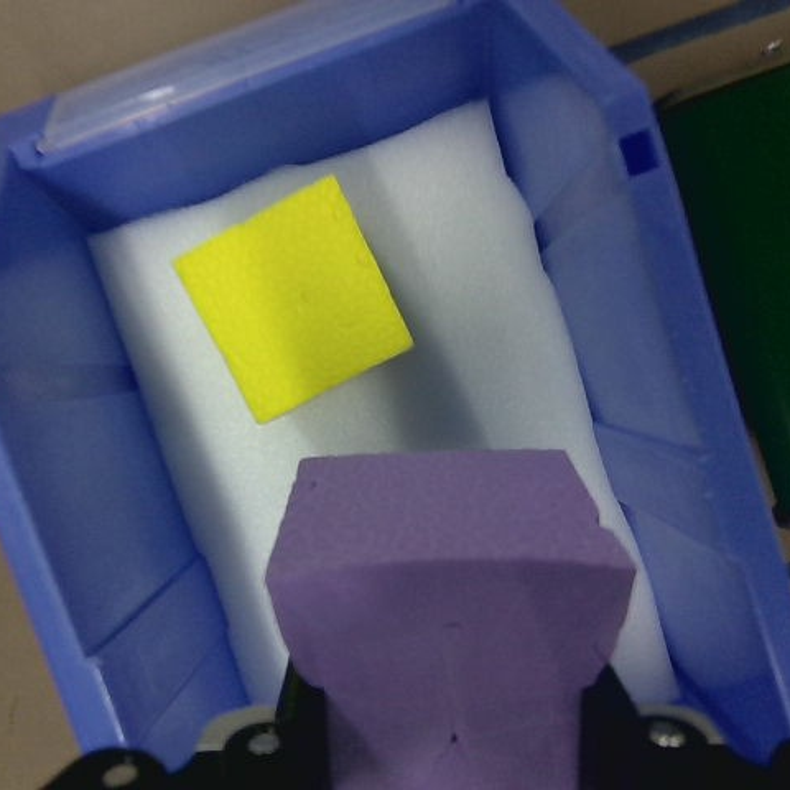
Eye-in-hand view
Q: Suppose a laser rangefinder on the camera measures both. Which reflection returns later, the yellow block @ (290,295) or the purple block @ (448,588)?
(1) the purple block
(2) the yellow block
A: 2
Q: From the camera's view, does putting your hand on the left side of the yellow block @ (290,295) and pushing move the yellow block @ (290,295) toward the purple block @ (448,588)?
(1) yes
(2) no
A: 1
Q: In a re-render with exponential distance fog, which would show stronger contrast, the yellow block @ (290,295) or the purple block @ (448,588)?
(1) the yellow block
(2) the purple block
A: 2
